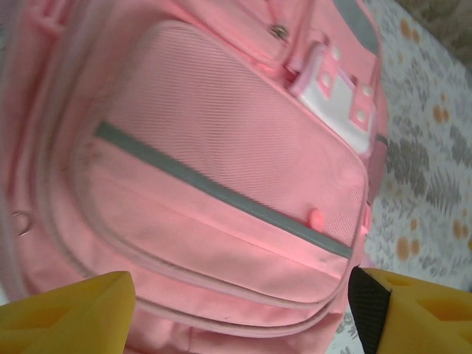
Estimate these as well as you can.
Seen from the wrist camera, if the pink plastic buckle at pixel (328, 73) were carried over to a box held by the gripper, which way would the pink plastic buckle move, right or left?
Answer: left
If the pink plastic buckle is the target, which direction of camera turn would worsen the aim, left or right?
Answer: left
